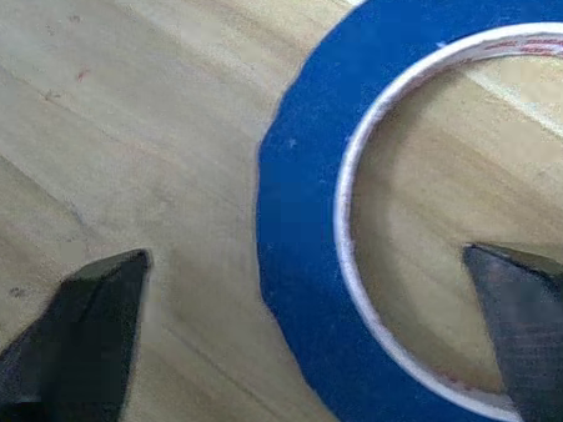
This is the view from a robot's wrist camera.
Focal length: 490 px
How far is pixel (214,85) from where the picture was taken? (Unit: millimetres) Digits only. 117
is pixel (416,169) nearer to camera compared to pixel (73,302)
Yes or no? No.
How far into the scene is pixel (410,411), counting from the camera? (Unit: millimetres) Digits only. 98
Give me the depth of pixel (132,103). (Unit: millimetres) Digits only. 119
